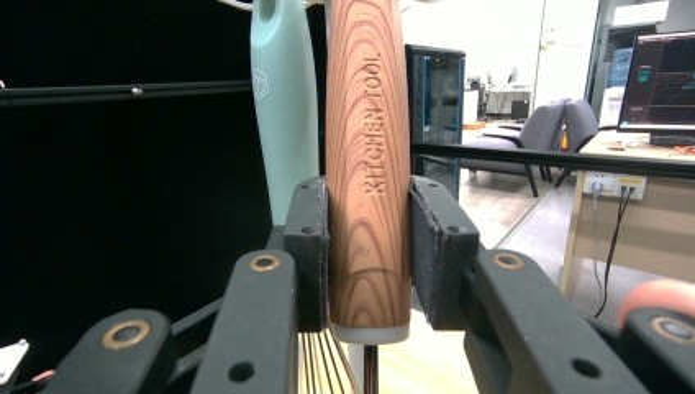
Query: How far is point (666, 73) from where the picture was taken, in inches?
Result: 50.5 inches.
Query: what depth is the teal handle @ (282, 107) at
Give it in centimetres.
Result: 13.8 centimetres.
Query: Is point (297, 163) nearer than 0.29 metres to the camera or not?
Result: Yes.
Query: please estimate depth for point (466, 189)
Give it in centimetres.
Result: 333.4 centimetres.
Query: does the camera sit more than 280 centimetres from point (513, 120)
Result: Yes.
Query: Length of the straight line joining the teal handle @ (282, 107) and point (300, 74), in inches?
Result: 0.6 inches.
